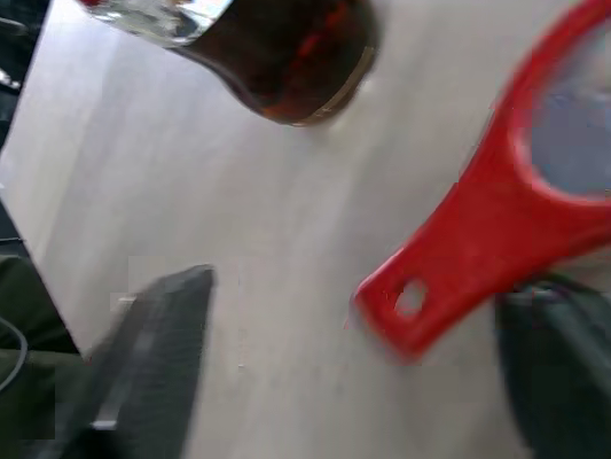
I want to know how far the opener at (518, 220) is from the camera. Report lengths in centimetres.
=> 9.1
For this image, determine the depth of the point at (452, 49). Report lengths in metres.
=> 0.125
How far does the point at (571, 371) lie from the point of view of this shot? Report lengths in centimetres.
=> 6.8
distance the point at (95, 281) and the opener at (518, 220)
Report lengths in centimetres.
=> 23.3
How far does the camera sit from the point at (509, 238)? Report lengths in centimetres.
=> 9.2
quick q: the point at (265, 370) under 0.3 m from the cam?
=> Yes
